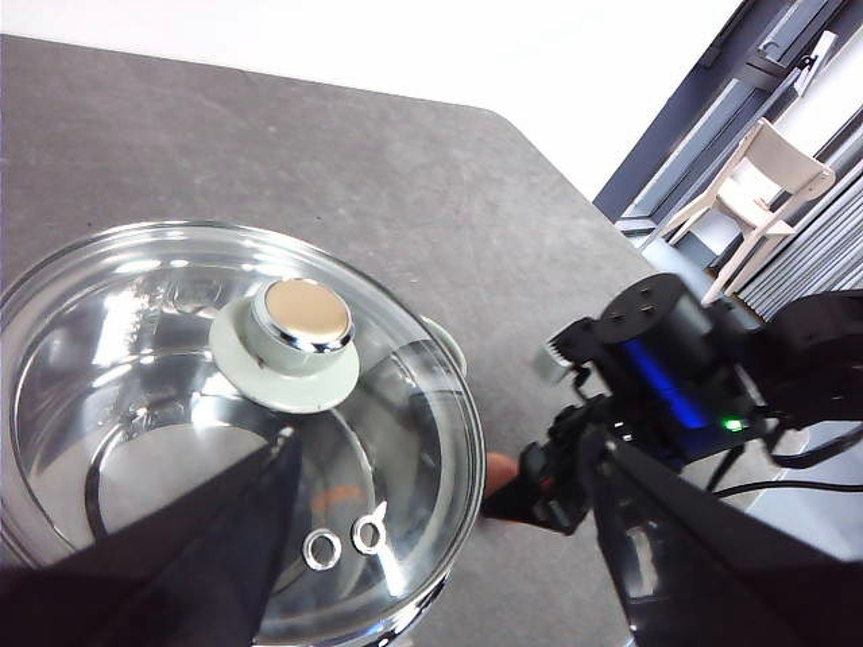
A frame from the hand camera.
Centering the tool tip on the lid at <204, 406> calls for a sideways translation of 14.8 centimeters to the left.
The forward offset of the lid at <204, 406> from the gripper's fingertips along the approach axis is 22.7 centimeters.
